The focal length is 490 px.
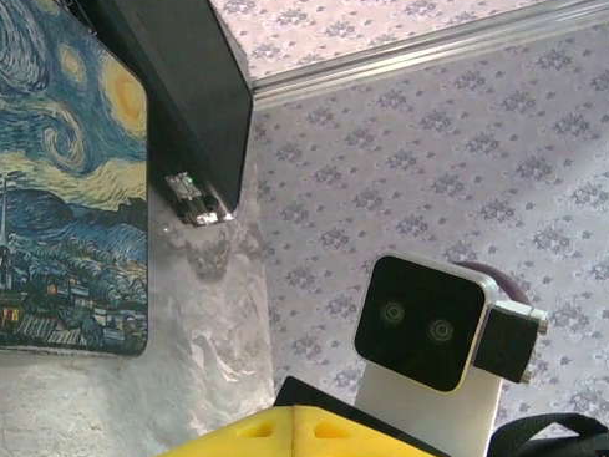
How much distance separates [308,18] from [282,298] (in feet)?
1.537

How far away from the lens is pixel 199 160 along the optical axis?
457 millimetres

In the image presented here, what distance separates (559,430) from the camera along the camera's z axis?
0.209 metres

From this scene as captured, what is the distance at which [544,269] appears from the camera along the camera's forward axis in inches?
29.80

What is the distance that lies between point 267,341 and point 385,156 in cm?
37.3

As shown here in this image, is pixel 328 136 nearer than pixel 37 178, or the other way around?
pixel 37 178

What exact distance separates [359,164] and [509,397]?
1.438ft

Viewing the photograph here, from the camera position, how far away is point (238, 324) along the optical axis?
66.8 centimetres

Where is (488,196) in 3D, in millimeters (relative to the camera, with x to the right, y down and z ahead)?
(292, -51, 797)

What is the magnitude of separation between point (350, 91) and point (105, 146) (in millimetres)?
681

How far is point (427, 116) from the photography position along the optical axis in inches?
33.55

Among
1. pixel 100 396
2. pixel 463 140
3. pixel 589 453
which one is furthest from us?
pixel 463 140

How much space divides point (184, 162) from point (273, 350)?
0.471 meters

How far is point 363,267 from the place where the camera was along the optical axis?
82.4 cm

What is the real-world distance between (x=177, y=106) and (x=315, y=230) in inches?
18.65

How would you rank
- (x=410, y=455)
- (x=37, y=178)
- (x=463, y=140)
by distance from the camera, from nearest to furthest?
(x=410, y=455)
(x=37, y=178)
(x=463, y=140)

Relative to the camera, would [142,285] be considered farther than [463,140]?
No

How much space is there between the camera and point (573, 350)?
2.378ft

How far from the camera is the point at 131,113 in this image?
305mm

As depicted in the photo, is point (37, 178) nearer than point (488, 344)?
No

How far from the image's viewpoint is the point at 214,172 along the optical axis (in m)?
0.478

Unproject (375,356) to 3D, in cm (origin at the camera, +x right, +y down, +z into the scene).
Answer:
(2.3, 4.2, 16.0)

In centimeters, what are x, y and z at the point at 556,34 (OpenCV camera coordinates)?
(40.5, -31.3, 82.3)
